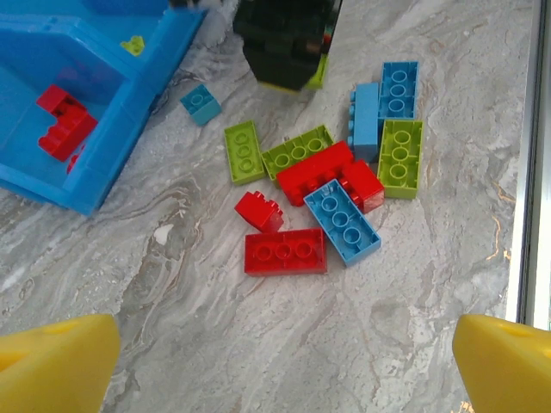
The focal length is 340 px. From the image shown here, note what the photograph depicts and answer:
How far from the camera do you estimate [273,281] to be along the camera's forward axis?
0.925 ft

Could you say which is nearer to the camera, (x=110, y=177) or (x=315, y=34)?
(x=315, y=34)

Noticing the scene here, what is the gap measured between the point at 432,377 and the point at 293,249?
131 mm

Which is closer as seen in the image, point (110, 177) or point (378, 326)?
point (378, 326)

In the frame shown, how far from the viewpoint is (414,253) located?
0.262 meters

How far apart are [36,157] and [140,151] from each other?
0.152 m

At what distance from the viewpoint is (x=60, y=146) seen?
1.268 feet

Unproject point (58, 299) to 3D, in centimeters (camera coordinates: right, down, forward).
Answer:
(-21.9, 9.2, 33.0)

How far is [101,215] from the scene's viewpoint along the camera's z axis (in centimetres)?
35.7

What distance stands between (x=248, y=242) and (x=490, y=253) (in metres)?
0.184

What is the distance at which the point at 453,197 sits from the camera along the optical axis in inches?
10.65

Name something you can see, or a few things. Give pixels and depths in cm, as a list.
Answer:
- dozen mixed bricks (327,172): 27.7 cm

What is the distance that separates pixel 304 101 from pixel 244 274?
184mm

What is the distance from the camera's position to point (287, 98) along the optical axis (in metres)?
0.354

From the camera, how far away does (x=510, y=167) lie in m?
0.268

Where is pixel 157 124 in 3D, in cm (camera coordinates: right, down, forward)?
(-14.0, -9.5, 38.8)

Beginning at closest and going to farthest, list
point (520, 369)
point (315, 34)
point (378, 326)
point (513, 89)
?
point (520, 369) < point (315, 34) < point (378, 326) < point (513, 89)

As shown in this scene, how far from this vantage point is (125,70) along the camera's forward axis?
13.25 inches
